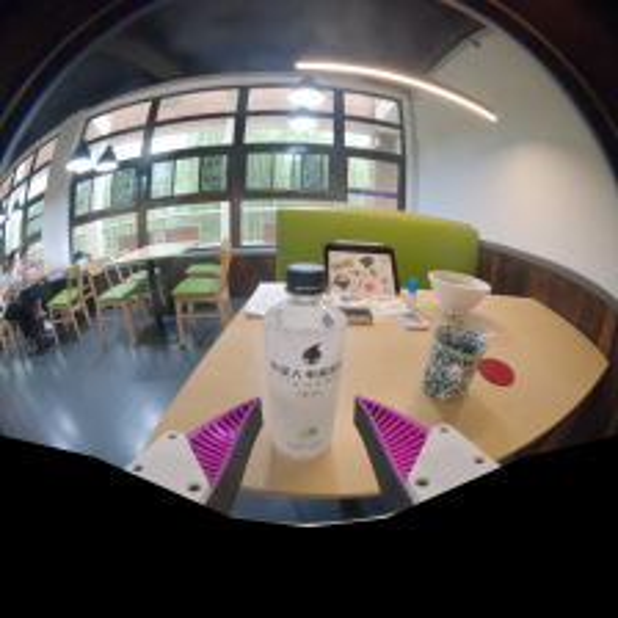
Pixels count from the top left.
The z-distance from the camera to the patterned cup at column 456, row 360 is 26.8 centimeters.
Relative to the camera, the green upholstered bench at column 373, row 235 sits at a depth of 129.2 centimeters.
Point column 313, row 194 sits 292.6 centimeters from the camera.
The z-distance from the camera to point column 415, row 266 is 134.5 centimeters.
Seen from the camera, point column 257, row 150 lies at a depth of 259.6 centimeters.
